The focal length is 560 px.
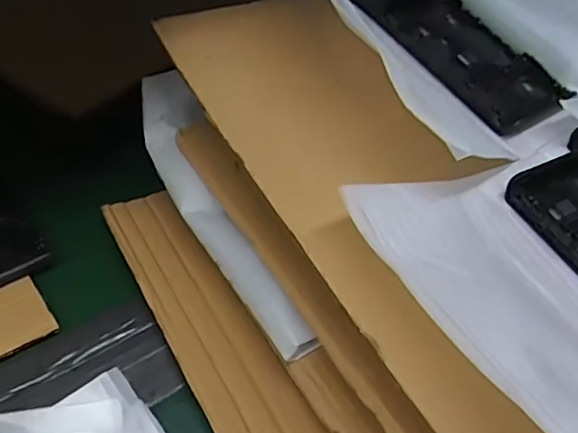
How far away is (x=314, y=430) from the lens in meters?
0.358

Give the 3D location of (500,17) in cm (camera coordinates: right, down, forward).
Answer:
(16.8, -15.7, 46.8)

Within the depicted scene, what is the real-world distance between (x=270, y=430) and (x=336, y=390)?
51 mm

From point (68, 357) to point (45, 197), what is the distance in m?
0.158

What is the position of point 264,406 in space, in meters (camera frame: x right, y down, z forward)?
(-0.017, 0.128, 0.367)

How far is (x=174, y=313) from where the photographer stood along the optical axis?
1.322ft

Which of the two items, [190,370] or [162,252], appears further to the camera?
[162,252]

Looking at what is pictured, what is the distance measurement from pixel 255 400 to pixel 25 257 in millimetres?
212

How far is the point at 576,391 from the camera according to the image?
0.831 ft

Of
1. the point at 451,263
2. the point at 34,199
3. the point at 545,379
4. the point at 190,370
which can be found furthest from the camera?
the point at 34,199

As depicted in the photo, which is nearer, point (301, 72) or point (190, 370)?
point (190, 370)

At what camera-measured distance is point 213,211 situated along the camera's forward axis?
408mm

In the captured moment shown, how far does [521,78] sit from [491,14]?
0.063m

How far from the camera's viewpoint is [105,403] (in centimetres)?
32.2

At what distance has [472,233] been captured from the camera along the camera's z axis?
337 millimetres

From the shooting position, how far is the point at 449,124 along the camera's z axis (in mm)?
404

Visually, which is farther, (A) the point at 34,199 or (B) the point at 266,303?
(A) the point at 34,199

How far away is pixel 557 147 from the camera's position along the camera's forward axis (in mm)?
399

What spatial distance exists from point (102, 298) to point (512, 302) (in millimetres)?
281

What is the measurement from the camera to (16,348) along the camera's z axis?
37.6 centimetres

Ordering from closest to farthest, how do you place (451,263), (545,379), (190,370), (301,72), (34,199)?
(545,379) < (451,263) < (190,370) < (301,72) < (34,199)

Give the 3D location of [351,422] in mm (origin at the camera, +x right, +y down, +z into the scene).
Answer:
(38, 127, 337)

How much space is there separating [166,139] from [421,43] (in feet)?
0.674
